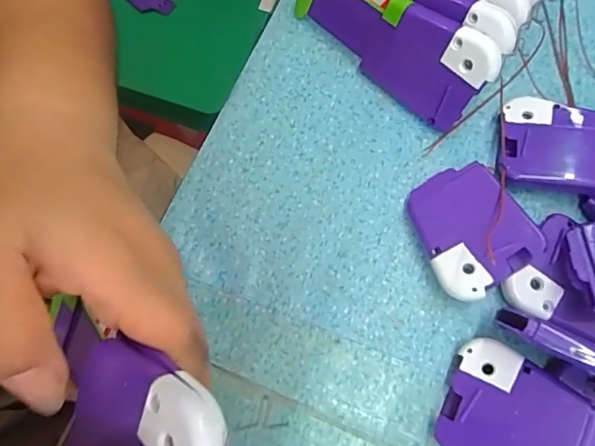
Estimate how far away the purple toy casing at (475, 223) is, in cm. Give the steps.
Opposite edges: (429, 177), (503, 281)
True span: about 6.3 cm
Span in the image = sqrt((503 - 429)^2 + (281 - 177)^2) = 128 px
Focal length: about 490 px
Distance = focal length * true span / span in the image = 490 * 6.3 / 128 = 24.1 cm
